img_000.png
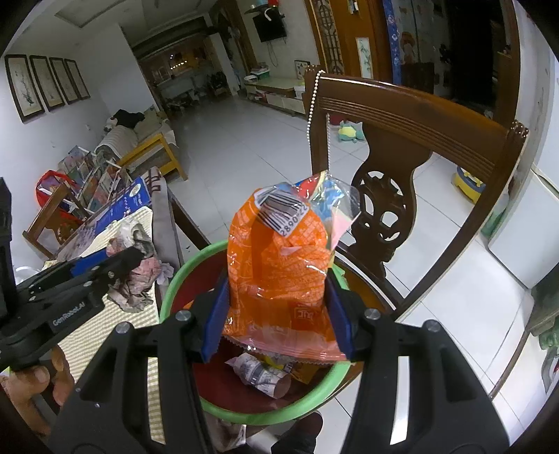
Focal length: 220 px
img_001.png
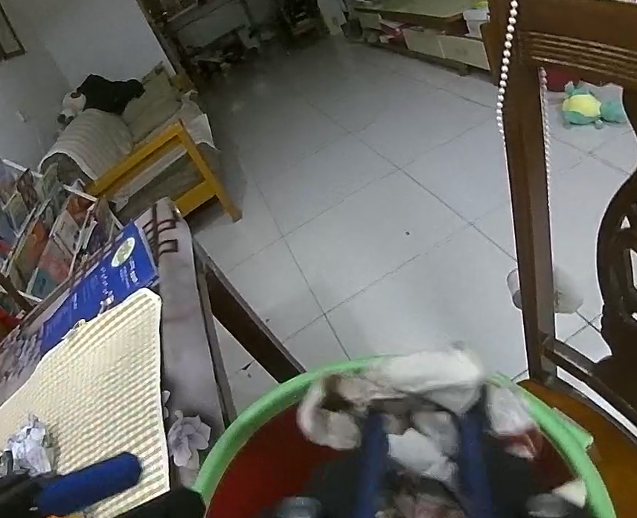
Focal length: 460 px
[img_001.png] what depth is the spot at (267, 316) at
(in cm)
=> approximately 164 cm
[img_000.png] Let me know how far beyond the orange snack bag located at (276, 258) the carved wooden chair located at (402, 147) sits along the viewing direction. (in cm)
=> approximately 19 cm
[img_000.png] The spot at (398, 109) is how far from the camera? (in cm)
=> approximately 26 cm
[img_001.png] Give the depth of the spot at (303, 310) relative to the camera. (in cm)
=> approximately 158 cm
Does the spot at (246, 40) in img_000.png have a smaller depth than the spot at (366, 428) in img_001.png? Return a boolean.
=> false
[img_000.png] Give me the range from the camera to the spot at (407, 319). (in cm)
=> approximately 80 cm
